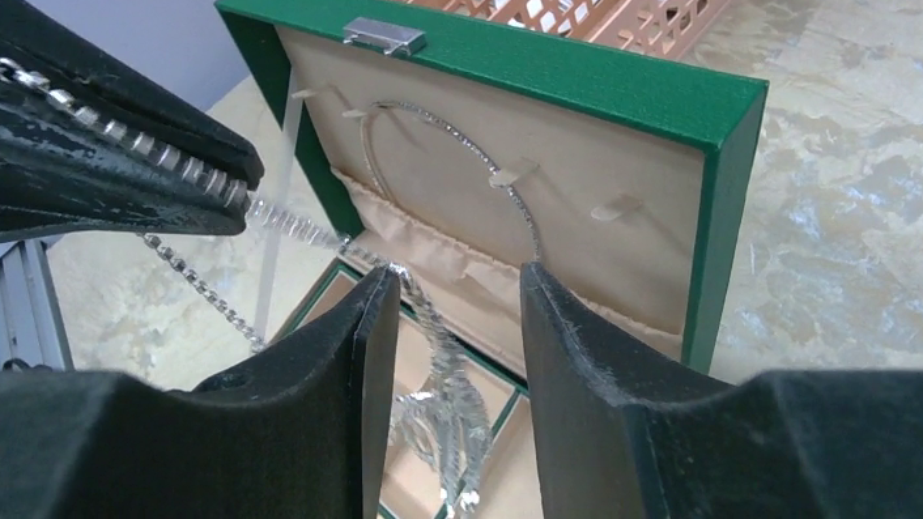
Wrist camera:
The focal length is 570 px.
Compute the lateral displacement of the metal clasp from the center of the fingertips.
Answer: Something like 2.5 cm to the left.
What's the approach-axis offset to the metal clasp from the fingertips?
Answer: Close to 7.9 cm.
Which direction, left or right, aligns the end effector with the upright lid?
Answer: My answer: right.
